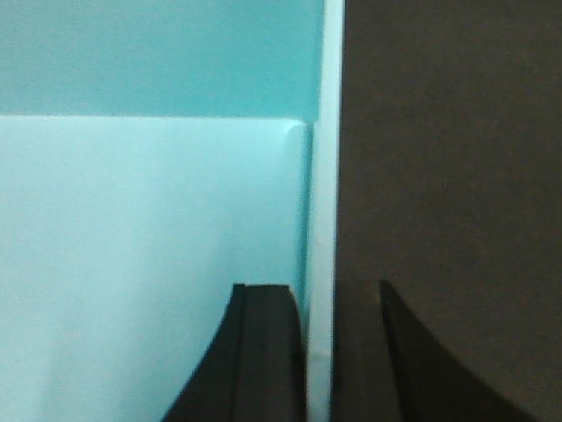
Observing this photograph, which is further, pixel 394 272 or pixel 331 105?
pixel 394 272

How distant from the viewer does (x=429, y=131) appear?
58.3 cm

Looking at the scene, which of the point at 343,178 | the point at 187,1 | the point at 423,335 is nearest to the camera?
the point at 423,335

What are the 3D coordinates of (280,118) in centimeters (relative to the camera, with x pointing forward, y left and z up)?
(24.3, 0.0, 4.2)

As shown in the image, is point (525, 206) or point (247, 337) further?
point (525, 206)

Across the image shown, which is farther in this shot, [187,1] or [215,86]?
[215,86]

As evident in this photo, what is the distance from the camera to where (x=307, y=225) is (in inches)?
9.04

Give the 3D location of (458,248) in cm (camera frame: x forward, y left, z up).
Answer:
(50.6, -16.9, -3.6)

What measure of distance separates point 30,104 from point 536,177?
0.446 metres

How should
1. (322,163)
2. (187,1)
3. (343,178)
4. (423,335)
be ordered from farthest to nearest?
(343,178) → (187,1) → (322,163) → (423,335)

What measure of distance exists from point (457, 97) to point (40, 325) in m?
0.499

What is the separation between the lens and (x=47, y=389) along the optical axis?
0.713 feet

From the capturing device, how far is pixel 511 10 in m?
0.634

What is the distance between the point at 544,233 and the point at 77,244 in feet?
1.352

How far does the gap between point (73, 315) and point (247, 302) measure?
13.3 centimetres

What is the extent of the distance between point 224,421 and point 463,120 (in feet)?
1.776

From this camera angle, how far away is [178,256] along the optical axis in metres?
0.220

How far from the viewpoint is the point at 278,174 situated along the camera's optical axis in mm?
235

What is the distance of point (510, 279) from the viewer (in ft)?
1.537

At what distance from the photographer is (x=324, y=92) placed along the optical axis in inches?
4.93

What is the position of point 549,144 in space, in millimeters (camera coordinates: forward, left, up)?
(532, -273, 67)

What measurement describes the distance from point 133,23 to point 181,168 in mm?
61

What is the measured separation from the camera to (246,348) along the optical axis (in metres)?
0.094
